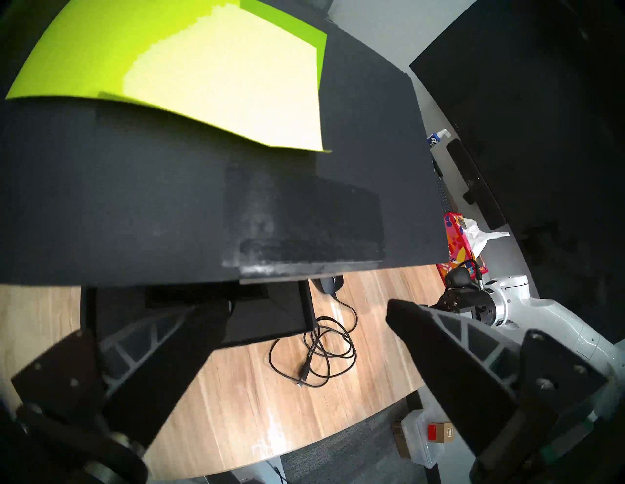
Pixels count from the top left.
Need depth of point 297,246 from the camera. -> 85 millimeters.
Estimate how far from the lens point 290,35 is. -> 103 millimeters.
Tell me how far into the scene point 192,202 sits, measured from the camera. -> 68 millimeters.
What depth does the camera see point 410,310 at? -> 95 millimeters.
Depth to point 429,26, please. -> 1203 millimeters.
How far does point 290,35 sit from point 429,26? -> 1810 millimeters.
Estimate how far from the lens point 432,455 is. -> 1082 millimeters.
Please report the distance between the lens and point 443,108. -> 1096 millimeters.
